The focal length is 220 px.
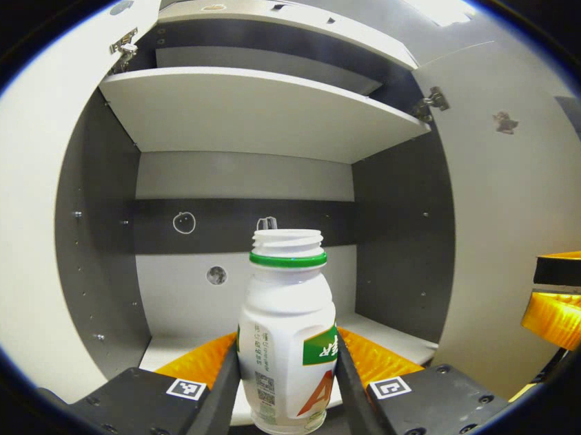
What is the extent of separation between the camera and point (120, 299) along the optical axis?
23.3 cm

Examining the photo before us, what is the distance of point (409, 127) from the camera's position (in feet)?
1.039

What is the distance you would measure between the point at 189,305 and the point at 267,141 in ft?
1.300

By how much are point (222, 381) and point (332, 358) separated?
0.059 m

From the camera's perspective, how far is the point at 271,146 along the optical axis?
42.2 cm

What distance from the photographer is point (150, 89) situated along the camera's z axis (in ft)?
0.604

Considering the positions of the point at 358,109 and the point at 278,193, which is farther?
the point at 278,193

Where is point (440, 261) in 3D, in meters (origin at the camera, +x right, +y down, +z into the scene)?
(0.252, 0.081, 0.303)

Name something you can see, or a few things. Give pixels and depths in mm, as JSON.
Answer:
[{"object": "white bottle", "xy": [286, 334], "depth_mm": 84}]

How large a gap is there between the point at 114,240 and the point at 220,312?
0.864 feet

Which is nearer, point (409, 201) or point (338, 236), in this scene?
point (409, 201)

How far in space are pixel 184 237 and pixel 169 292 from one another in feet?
0.427

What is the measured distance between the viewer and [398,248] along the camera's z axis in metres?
0.400

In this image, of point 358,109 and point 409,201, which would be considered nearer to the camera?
point 358,109

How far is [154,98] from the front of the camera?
0.206m

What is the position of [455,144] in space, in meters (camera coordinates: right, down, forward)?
(0.259, -0.134, 0.259)

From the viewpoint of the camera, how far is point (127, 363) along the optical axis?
17.4cm

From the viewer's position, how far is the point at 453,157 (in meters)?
0.265
